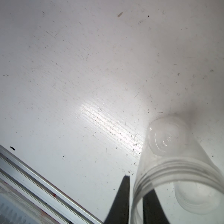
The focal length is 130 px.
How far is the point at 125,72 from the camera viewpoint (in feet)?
0.58

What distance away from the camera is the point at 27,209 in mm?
288

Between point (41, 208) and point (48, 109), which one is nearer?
point (48, 109)

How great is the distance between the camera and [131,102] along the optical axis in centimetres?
18.2

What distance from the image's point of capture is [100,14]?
0.17 meters

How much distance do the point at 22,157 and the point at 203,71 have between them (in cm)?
33.0

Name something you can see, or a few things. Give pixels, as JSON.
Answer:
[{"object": "empty narrow clear jar", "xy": [166, 139]}]

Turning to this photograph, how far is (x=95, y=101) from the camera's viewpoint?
0.20 metres

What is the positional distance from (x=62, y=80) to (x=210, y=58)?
0.21 m

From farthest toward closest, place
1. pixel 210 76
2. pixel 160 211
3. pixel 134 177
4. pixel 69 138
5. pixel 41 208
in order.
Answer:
pixel 41 208 > pixel 69 138 > pixel 134 177 > pixel 210 76 > pixel 160 211

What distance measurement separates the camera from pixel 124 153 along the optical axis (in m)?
0.20

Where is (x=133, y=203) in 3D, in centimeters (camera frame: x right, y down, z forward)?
(1.7, 6.6, 9.7)

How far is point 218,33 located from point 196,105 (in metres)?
0.09

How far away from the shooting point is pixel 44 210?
27.8 centimetres

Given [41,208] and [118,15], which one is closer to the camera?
[118,15]

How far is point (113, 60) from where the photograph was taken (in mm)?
180

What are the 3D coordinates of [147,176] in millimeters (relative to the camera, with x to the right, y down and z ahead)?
(48, 79, 161)

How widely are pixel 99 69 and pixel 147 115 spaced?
0.308ft
